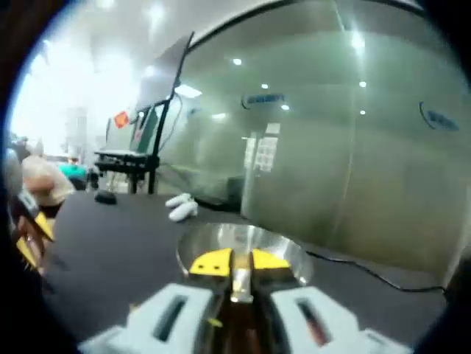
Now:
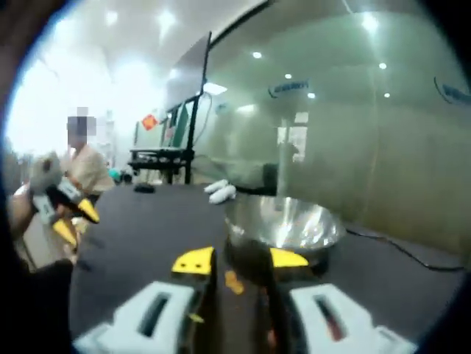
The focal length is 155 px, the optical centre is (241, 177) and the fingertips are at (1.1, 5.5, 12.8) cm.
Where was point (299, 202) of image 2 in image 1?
[264, 232]
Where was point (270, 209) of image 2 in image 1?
[230, 239]
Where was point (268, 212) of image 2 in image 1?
[228, 242]
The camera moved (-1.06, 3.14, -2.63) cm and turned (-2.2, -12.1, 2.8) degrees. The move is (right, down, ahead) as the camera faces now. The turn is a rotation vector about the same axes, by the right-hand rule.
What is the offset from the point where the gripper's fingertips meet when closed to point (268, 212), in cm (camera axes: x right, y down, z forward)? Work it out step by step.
Same point in image 1: (228, 242)
Lens distortion: too large to triangulate
Depth by eye ≈ 31.0 cm
Right of the camera = (x - centre x) × depth / focal length = (268 - 241) × 31.0 / 155 = 5.4 cm
Down from the camera = (y - centre y) × depth / focal length = (212 - 177) × 31.0 / 155 = 7.0 cm
From the fingertips = (right, down, depth) - fingertips = (5.4, 7.0, 31.0) - (1.1, 5.5, 12.8) = (4.3, 1.5, 18.2) cm
Would the fingertips close on that exact spot? no
